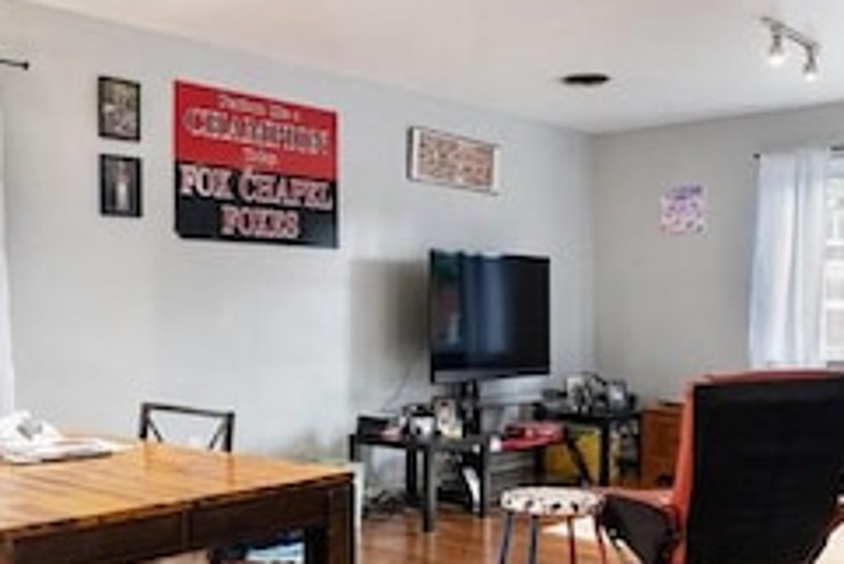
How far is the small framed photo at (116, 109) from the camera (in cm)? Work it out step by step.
Opposite edges: (118, 76), (118, 142)
Real size ≈ 29.5 cm
Apparent size = 142 - 76 = 66 px
Focal length ≈ 1040 px
Distance from the camera = focal length · real size / apparent size = 1040 · 29.5 / 66 = 464.8 cm
